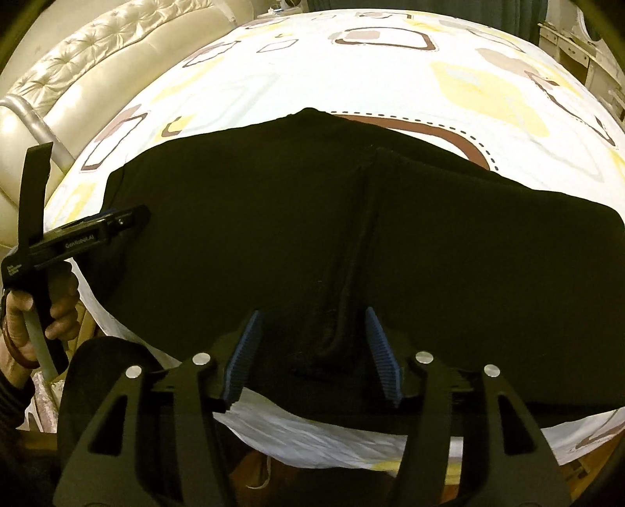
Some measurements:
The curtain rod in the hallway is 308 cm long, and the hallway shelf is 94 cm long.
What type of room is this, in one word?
Bedroom

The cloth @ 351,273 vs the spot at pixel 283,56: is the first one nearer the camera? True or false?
True

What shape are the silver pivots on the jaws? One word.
Round

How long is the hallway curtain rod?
308 cm

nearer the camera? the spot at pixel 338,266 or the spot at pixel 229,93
The spot at pixel 338,266

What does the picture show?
A gripper's two jaws are in front of a dark garment spread on a bed with a white, yellow and brown patterned cover, while a hand holds another black device at the left.

